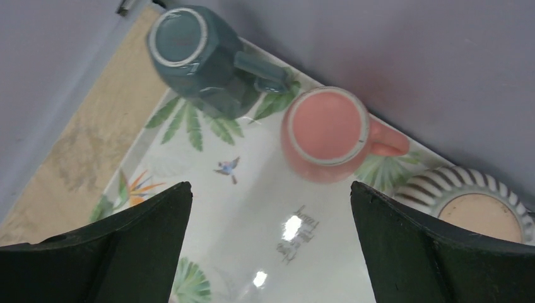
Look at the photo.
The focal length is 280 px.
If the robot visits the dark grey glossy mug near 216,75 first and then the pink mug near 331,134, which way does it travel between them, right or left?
right
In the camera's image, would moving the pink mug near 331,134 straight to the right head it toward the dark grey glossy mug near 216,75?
no
